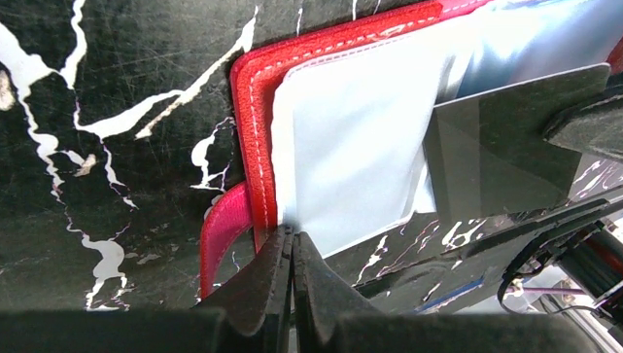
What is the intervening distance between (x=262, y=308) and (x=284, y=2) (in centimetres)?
6.3

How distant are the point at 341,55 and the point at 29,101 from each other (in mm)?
68

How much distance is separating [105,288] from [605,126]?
16.2 centimetres

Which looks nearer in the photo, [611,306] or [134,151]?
[134,151]

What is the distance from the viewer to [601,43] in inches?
5.99

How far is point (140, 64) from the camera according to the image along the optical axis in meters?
0.083

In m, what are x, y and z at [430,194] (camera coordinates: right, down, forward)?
(0.050, 0.008, 0.178)

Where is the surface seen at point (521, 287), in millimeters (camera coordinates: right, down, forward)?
(261, 138, 525)

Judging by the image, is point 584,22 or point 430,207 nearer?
point 584,22

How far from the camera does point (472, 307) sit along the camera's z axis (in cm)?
47.3

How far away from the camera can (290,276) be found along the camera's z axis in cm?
11.3

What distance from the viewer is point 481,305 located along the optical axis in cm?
48.7

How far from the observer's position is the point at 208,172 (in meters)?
0.114

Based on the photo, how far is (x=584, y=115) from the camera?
5.17 inches

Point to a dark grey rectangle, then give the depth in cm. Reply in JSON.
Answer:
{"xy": [505, 146], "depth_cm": 15.1}

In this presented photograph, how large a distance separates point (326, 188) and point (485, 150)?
0.061 meters

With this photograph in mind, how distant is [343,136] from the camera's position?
123 mm

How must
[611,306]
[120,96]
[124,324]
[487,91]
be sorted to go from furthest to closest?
[611,306]
[487,91]
[120,96]
[124,324]
